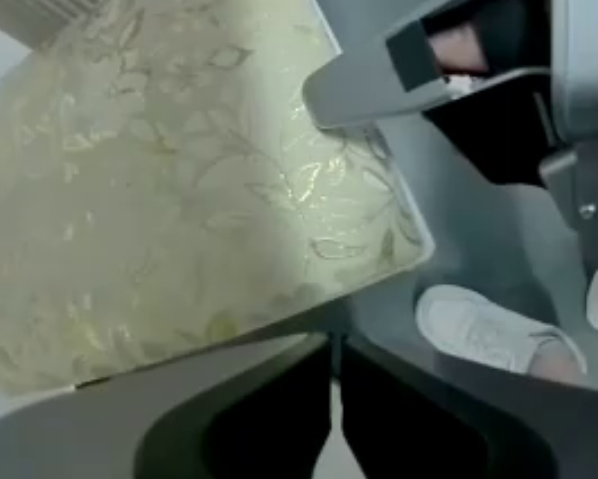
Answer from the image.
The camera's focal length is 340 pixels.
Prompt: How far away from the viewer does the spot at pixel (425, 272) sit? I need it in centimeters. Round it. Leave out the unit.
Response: 61

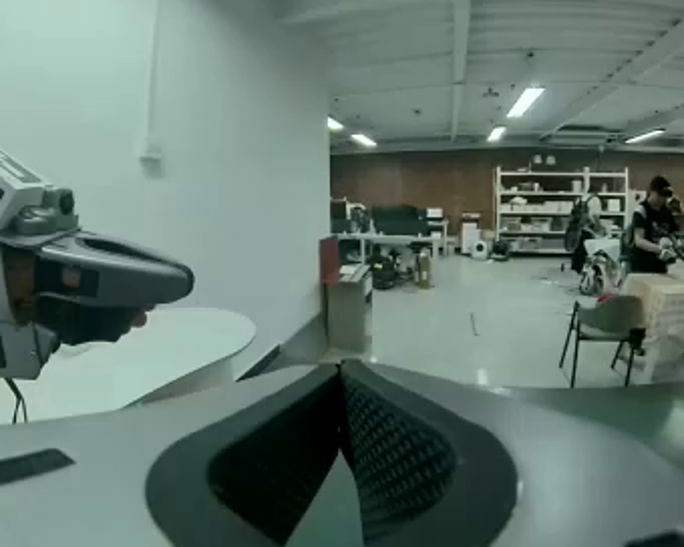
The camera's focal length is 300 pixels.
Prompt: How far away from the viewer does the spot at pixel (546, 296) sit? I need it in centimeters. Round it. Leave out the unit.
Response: 389

